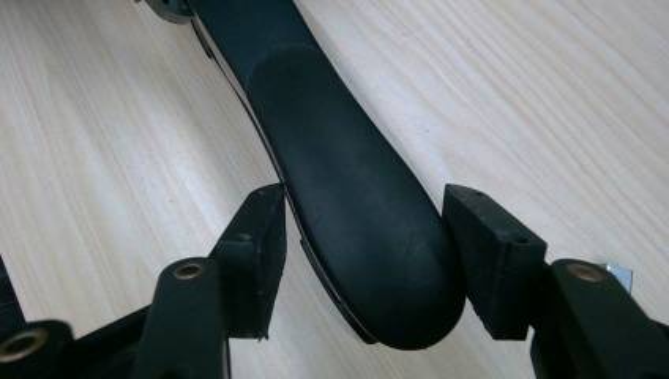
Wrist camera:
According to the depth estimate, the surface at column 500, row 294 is 2.9 inches from the camera.
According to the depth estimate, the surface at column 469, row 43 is 8.3 inches from the camera.
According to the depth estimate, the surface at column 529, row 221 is 7.2 inches from the camera.
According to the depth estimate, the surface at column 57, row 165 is 8.0 inches from the camera.
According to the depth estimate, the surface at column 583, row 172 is 7.4 inches from the camera.
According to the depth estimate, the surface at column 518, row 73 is 8.1 inches from the camera.
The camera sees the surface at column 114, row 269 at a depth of 7.4 inches.
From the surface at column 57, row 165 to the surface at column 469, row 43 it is 10.3 inches.
